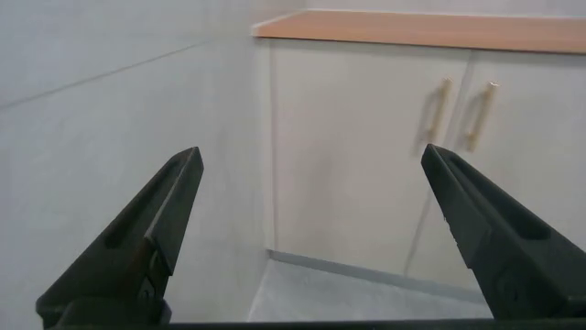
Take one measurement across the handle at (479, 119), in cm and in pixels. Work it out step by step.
Actual size ≈ 14.7 cm
Edge pixels: (468, 150), (493, 83)
Size in pixels = √((493 − 468)² + (150 − 83)²) = 72 px
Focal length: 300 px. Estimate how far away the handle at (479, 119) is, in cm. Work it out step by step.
Distance from the camera = focal length × actual size ÷ size in pixels = 300 × 14.7 ÷ 72 = 61.2 cm
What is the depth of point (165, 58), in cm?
40.8
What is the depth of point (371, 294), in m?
0.972
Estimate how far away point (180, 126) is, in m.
0.456
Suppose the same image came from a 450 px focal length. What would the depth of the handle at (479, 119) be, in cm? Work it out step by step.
Distance from the camera = focal length × actual size ÷ size in pixels = 450 × 14.7 ÷ 72 = 91.9 cm
